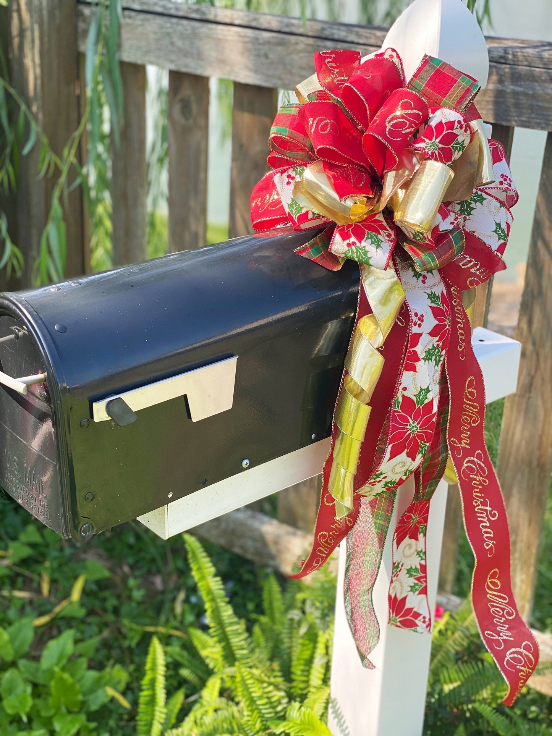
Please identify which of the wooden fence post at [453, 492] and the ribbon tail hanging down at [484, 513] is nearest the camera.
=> The ribbon tail hanging down
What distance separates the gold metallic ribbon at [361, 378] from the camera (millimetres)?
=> 1160 millimetres
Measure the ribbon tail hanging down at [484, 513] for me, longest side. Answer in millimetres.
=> 462 millimetres
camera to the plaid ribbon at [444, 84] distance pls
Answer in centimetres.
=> 113.1 centimetres
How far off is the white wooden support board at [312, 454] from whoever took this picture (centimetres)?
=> 125.9 centimetres
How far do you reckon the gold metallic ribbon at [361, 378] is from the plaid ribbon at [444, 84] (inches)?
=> 11.6 inches
